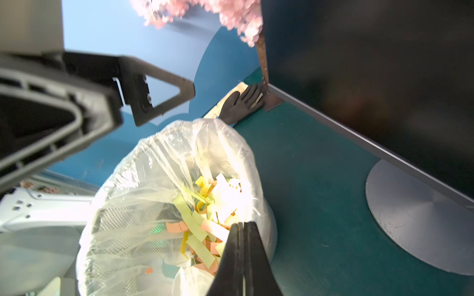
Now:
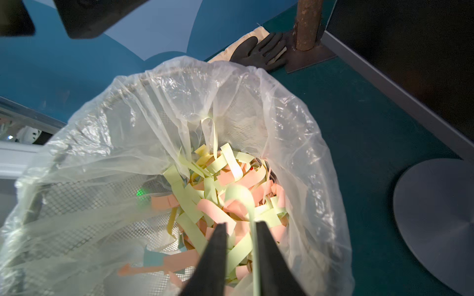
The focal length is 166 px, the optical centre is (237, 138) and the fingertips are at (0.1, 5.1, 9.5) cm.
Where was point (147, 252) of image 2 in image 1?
[165, 264]
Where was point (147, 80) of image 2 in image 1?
[157, 138]
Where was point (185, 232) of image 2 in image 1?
[195, 253]
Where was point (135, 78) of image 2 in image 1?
[150, 138]
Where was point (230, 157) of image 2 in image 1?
[224, 183]
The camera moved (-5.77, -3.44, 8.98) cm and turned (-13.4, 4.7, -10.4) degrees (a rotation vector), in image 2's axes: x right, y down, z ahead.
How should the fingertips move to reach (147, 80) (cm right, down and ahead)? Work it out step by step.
In image 1: (157, 138)
Lens distortion: small
Without the rotation = (157, 138) rotated by (13.4, -4.7, 10.4) degrees = (141, 80)
Shift in x = 141 - 147 = -6 px, too small to triangulate
Depth by eye ≈ 16.1 cm
Right of the camera ≈ -8.8 cm
Down from the camera ≈ -5.3 cm
Offset = (right, down, depth) - fingertips = (-8.8, -5.3, 16.1) - (0.1, 5.1, 9.5) = (-8.9, -10.4, 6.6) cm
Between the fingers? no
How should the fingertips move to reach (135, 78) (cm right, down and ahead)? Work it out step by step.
In image 1: (150, 138)
Lens distortion: small
Without the rotation = (150, 138) rotated by (13.4, -4.7, 10.4) degrees = (133, 79)
Shift in x = 133 - 135 = -2 px, too small to triangulate
Depth by eye ≈ 16.0 cm
Right of the camera ≈ -9.9 cm
Down from the camera ≈ -5.4 cm
Offset = (right, down, depth) - fingertips = (-9.9, -5.4, 16.0) - (0.1, 5.1, 9.5) = (-10.0, -10.5, 6.5) cm
Between the fingers? no
